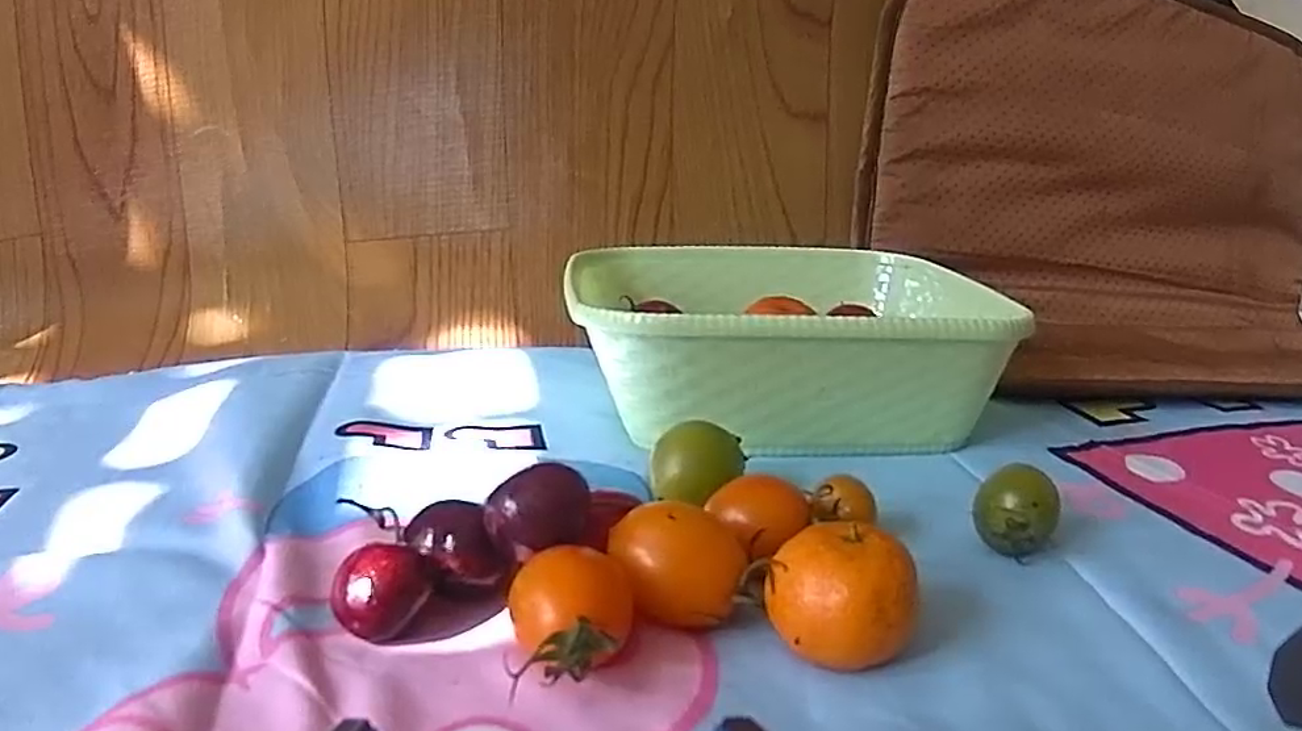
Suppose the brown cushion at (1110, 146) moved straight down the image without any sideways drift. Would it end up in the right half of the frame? yes
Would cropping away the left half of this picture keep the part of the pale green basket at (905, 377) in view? yes
